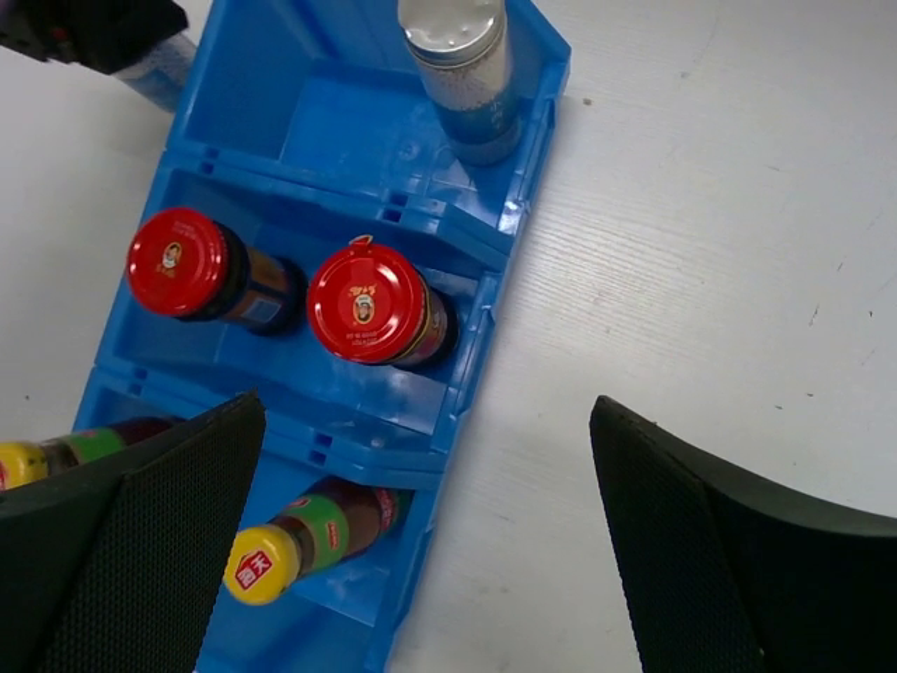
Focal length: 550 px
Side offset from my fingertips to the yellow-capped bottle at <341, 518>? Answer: left: 5 cm
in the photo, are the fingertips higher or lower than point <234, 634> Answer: higher
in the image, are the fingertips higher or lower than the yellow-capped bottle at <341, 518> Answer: higher
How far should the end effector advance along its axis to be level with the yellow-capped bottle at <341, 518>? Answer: 3 cm
